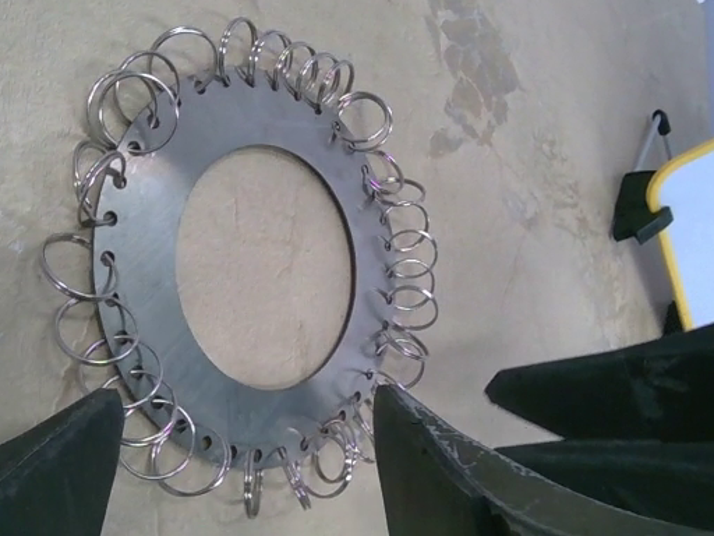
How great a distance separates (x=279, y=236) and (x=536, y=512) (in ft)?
0.517

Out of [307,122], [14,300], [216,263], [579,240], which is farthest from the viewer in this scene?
[579,240]

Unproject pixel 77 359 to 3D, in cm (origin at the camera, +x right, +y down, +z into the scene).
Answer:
(-7.6, 2.5, 15.4)

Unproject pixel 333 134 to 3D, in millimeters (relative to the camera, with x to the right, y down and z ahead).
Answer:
(-10, -53, 245)

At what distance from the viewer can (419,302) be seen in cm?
28.3

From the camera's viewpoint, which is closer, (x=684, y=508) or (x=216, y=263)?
(x=684, y=508)

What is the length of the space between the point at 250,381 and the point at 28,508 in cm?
12.1

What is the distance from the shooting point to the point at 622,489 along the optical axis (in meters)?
0.170

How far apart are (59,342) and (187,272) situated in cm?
4.7

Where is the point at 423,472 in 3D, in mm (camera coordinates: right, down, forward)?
(11, 34, 101)

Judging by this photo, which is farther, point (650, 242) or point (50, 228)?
point (650, 242)

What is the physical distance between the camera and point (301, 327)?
22.3cm

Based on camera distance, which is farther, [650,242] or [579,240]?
[650,242]

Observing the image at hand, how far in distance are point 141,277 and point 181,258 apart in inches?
0.65

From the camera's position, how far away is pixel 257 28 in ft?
0.712

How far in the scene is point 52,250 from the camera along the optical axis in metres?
0.153

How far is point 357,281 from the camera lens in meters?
0.248

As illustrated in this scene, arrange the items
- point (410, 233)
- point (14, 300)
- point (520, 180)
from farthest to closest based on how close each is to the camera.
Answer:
point (520, 180) > point (410, 233) > point (14, 300)

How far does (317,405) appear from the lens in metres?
0.225

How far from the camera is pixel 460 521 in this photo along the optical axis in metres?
0.081

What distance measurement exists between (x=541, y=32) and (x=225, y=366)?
329mm

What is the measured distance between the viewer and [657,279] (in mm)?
568

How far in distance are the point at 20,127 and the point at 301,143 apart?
106 millimetres
